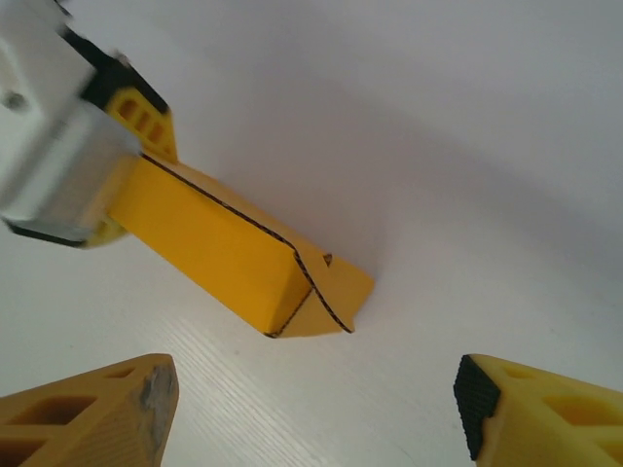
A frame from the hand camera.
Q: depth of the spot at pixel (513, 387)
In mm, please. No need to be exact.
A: approx. 74 mm
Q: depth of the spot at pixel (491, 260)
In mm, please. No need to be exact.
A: approx. 237 mm
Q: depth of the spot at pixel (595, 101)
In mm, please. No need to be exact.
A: approx. 237 mm
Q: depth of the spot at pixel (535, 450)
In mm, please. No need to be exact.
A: approx. 65 mm
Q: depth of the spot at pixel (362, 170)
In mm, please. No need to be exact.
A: approx. 272 mm
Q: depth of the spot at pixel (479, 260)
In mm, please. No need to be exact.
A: approx. 238 mm
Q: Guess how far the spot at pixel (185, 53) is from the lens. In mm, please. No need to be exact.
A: approx. 340 mm
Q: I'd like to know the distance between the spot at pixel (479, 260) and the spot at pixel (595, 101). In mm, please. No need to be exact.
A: approx. 124 mm
